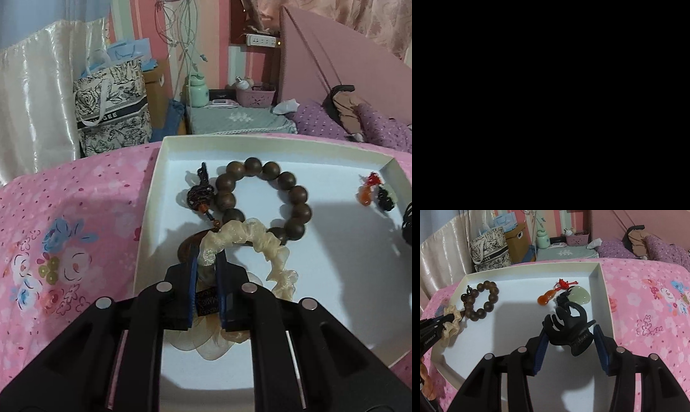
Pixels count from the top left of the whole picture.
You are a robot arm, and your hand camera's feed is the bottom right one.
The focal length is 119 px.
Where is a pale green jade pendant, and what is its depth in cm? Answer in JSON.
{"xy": [580, 295], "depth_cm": 17.8}
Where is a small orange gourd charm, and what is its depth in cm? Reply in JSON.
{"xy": [547, 296], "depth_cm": 18.7}
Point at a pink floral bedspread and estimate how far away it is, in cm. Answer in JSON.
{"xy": [657, 324], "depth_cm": 13.8}
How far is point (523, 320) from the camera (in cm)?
16.9
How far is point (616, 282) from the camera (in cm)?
19.9
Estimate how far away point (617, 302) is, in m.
0.17
